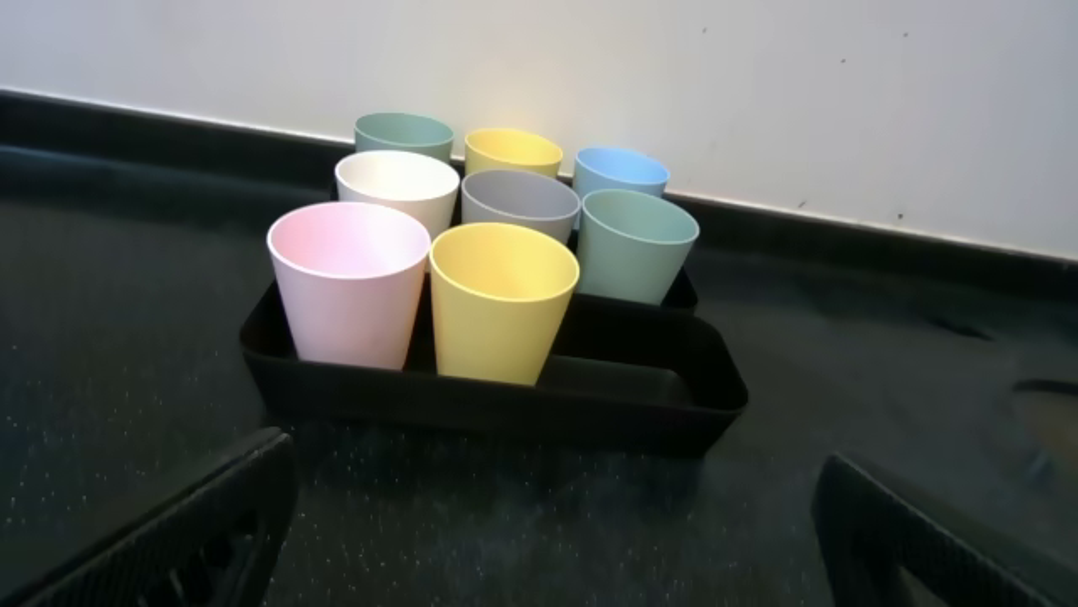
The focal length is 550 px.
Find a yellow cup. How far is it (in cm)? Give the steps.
Location: (502, 268)
Endpoints: (491, 378), (508, 224)
Size in the image = √((508 − 491)² + (378 − 224)²) = 155 px
Physical size ≈ 8.5 cm
Depth = focal length × physical size ÷ size in the image = 550 × 8.5 ÷ 155 = 30.2 cm
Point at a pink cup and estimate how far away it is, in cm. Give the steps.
Location: (349, 247)
Endpoints: (336, 361), (353, 204)
Size in the image = √((353 − 336)² + (361 − 204)²) = 158 px
Physical size ≈ 8.4 cm
Depth = focal length × physical size ÷ size in the image = 550 × 8.4 ÷ 158 = 29.2 cm
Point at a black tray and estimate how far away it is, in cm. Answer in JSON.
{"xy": [634, 376], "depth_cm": 34.8}
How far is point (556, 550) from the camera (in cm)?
24.3
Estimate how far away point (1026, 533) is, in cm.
29.8
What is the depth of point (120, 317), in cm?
32.3
